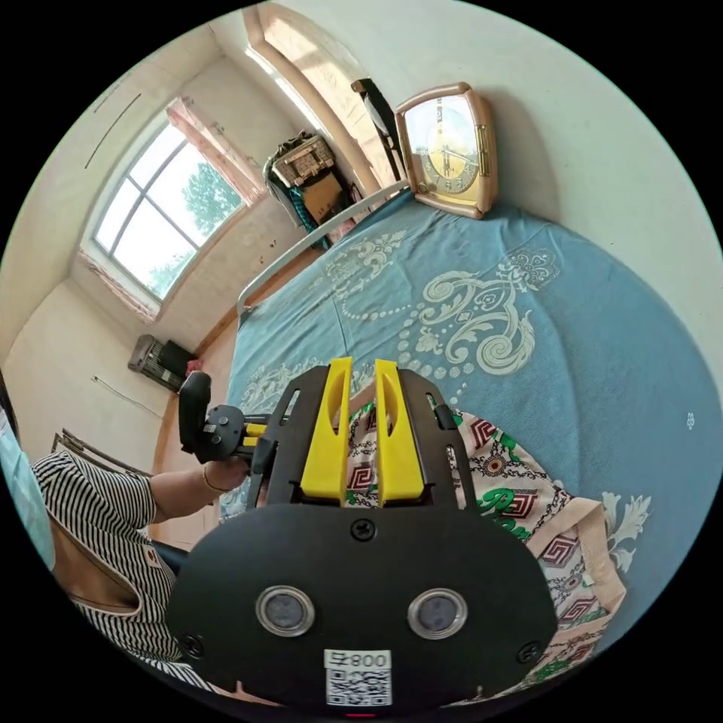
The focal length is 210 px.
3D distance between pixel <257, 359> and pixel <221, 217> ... 312.5 centimetres
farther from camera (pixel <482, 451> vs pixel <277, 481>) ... pixel <482, 451>
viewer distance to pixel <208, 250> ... 230.3 centimetres
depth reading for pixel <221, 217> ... 214.4 centimetres
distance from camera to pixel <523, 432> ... 21.8 centimetres
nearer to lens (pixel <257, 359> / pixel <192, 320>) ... pixel <257, 359>
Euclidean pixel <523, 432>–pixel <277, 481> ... 28.7 centimetres
